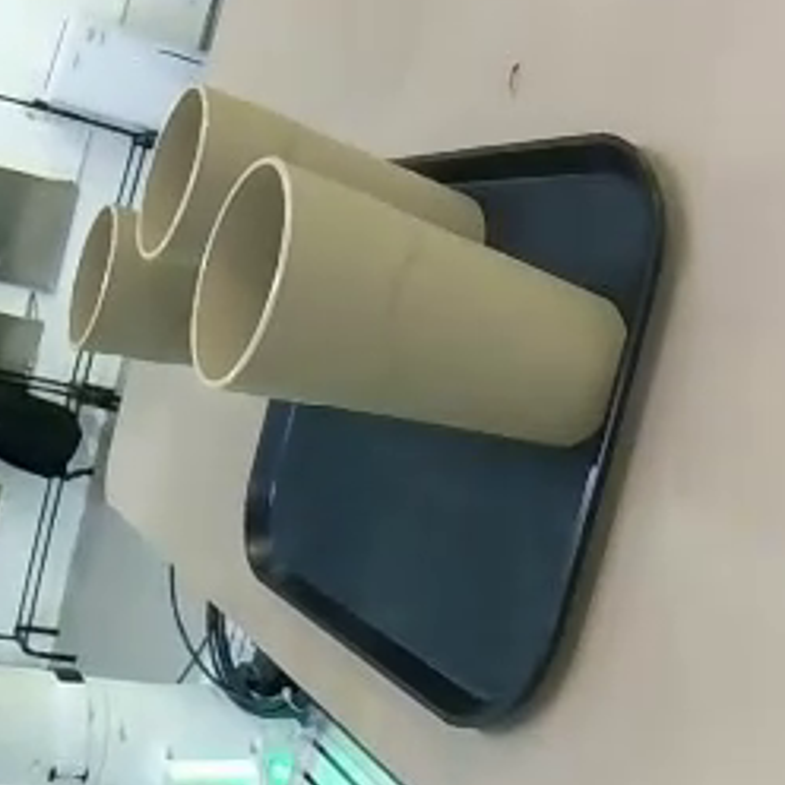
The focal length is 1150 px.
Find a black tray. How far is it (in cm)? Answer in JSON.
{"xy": [425, 546], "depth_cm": 56.0}
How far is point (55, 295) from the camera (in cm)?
420.4
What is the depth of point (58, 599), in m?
4.544
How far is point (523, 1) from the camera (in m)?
0.557
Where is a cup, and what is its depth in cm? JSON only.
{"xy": [333, 299], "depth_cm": 37.7}
